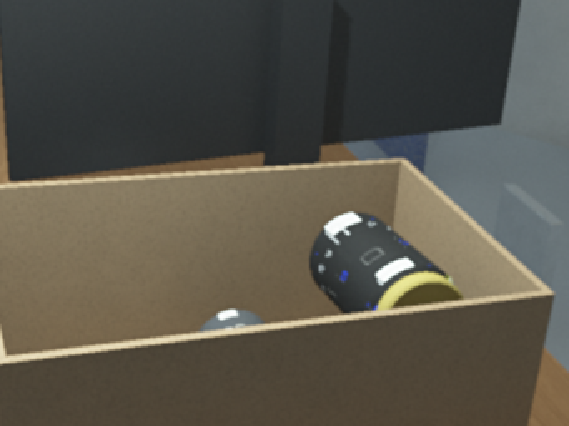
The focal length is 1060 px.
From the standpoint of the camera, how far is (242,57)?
1.078 metres

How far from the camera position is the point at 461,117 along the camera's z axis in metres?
1.238

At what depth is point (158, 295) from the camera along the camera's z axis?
3.072ft

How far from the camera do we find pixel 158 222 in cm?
90.7

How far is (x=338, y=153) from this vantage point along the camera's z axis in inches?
56.65

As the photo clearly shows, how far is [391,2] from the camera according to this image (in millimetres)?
1132

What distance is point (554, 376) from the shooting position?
96.0cm

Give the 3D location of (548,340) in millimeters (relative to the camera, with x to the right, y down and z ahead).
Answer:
(694, 334, 2749)

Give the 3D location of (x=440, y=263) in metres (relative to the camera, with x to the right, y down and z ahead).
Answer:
(0.133, 0.043, 0.901)

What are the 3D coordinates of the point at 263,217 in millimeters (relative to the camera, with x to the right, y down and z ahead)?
(-18, 4, 938)

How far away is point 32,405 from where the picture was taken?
644mm

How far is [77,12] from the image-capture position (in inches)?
38.81
